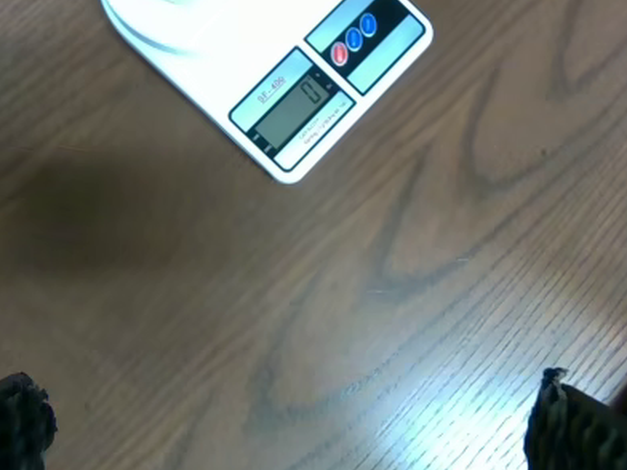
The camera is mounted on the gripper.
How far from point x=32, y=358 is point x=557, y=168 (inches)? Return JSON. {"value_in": 14.5}
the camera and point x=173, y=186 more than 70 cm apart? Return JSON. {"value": false}
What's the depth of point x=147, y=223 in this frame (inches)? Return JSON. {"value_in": 13.4}
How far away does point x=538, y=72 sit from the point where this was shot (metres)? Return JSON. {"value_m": 0.371}
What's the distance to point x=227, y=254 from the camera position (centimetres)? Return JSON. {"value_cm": 34.0}
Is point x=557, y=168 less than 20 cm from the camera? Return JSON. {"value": false}
